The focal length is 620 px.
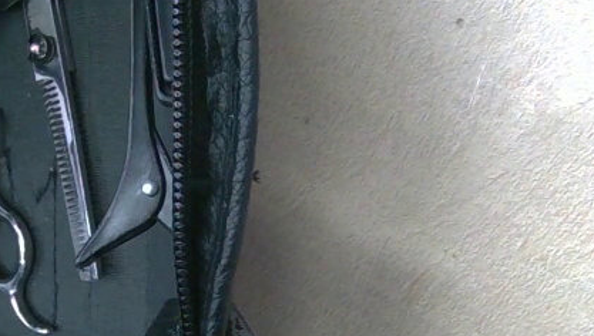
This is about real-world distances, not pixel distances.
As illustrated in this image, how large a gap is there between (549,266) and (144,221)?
0.331ft

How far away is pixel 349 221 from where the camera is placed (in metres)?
0.158

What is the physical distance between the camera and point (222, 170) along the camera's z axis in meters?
0.097

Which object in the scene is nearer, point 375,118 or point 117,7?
point 375,118

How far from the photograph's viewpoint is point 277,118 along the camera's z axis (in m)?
0.165

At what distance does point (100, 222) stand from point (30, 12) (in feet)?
0.226

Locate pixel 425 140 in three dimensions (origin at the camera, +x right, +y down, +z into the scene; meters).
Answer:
(0.029, -0.006, 0.151)

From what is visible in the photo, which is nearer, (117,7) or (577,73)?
(577,73)

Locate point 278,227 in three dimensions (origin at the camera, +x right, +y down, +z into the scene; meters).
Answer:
(-0.005, 0.016, 0.165)

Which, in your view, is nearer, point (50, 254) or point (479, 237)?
point (479, 237)

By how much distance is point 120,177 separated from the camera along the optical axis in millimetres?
176

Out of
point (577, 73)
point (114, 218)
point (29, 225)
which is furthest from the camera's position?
point (29, 225)

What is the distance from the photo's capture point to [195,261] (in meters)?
0.097

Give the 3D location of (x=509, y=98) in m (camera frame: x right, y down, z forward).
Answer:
(0.046, -0.015, 0.144)

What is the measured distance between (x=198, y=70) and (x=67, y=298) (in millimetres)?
120

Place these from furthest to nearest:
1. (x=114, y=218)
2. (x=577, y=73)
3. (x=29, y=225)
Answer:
(x=29, y=225) → (x=114, y=218) → (x=577, y=73)

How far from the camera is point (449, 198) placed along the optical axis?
5.86 inches

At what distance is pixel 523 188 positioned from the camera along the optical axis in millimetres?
143

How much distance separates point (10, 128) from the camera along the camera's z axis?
19.4 centimetres

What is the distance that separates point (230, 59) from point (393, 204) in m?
0.071

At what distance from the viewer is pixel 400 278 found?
0.153m

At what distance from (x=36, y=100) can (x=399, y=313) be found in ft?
0.417
